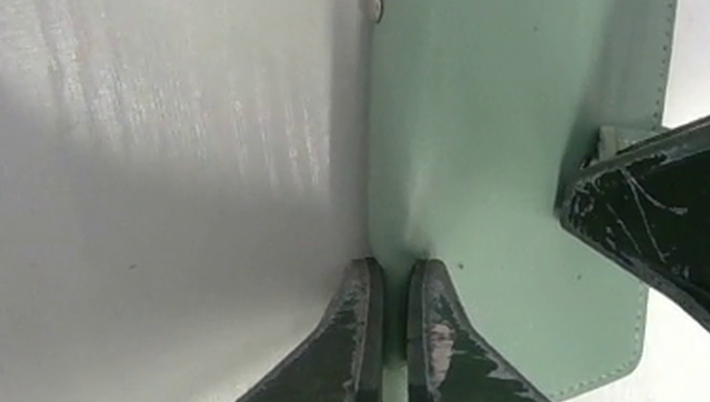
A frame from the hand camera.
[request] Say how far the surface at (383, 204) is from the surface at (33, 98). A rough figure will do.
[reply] 0.06 m
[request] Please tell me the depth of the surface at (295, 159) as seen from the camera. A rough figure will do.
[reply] 0.13 m
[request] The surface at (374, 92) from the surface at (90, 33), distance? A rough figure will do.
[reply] 0.05 m
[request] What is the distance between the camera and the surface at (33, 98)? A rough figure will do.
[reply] 0.11 m
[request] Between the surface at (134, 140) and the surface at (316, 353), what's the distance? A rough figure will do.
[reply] 0.04 m
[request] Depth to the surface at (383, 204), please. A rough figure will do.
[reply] 0.14 m
